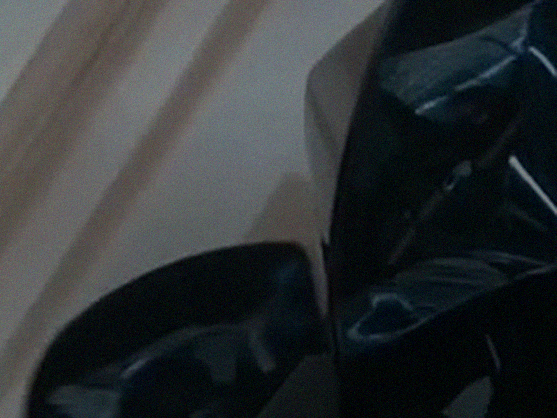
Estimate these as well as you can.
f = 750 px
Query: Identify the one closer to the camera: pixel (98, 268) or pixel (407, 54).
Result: pixel (407, 54)
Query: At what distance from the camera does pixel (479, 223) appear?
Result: 3.8 inches
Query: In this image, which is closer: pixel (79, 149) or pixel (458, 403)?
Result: pixel (458, 403)
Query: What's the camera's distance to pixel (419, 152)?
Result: 3.7 inches
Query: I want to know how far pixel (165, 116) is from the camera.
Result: 9.0 inches
